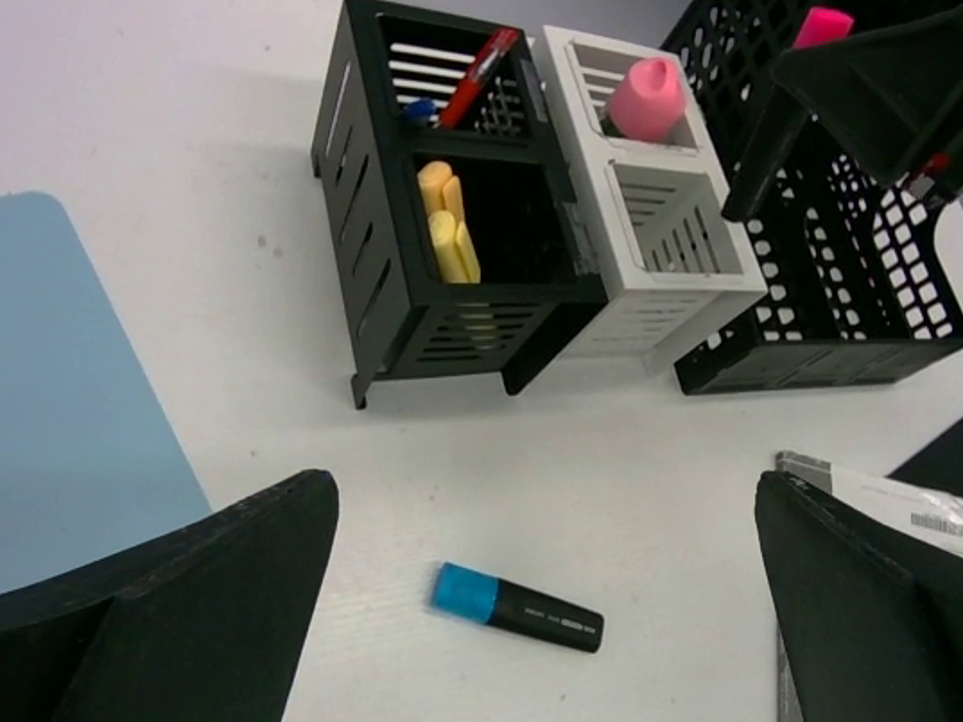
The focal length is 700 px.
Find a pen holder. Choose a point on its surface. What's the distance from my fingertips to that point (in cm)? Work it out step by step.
Where the fingertips would meet: at (544, 482), depth ~ 14.9 cm
Pen holder: at (416, 325), depth ~ 34.3 cm
Ahead = object depth - fingertip depth = 34.3 - 14.9 = 19.4 cm
Right of the fingertips ~ -7.0 cm
Down from the fingertips ~ -5.6 cm
Straight-line distance = sqrt(ahead**2 + right**2 + down**2) = sqrt(19.4**2 + (-7.0)**2 + (-5.6)**2) = 21.4 cm
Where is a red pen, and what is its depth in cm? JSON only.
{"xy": [501, 42], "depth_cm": 39.6}
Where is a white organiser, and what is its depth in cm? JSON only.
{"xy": [644, 194], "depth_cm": 44.3}
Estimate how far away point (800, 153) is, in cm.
68.4
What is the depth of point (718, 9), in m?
0.483
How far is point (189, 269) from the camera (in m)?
0.404
